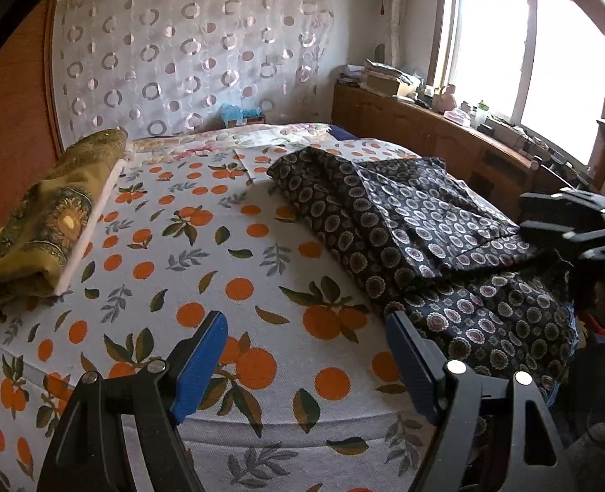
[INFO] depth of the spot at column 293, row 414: 117 millimetres
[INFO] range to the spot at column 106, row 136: 287 millimetres
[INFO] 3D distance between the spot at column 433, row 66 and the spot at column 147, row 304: 2299 millimetres
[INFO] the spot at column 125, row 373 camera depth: 119 millimetres
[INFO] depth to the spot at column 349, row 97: 1918 millimetres
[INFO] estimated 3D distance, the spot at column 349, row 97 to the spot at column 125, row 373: 2315 millimetres
